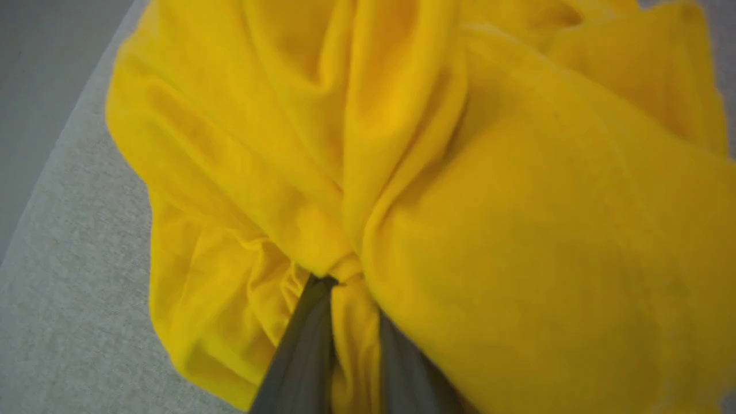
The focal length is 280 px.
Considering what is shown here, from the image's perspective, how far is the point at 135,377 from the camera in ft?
0.425

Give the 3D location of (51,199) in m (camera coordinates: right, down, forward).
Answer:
(-0.195, -0.001, 0.167)

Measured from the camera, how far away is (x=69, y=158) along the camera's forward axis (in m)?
0.157

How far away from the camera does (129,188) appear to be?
0.153 meters

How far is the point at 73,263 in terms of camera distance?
0.152m

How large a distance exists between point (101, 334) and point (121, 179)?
82 millimetres

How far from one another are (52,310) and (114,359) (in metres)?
0.056

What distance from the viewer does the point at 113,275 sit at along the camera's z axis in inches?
5.63

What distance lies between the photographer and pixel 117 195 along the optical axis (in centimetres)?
15.4

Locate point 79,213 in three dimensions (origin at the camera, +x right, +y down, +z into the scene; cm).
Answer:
(-16.7, 0.7, 15.9)

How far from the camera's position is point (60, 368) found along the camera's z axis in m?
0.140

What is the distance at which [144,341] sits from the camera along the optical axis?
132 mm

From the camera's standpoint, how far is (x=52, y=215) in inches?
6.55

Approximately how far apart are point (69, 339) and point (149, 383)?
0.058 meters

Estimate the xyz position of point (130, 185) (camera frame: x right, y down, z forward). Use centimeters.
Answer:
(-12.9, -0.8, 15.3)
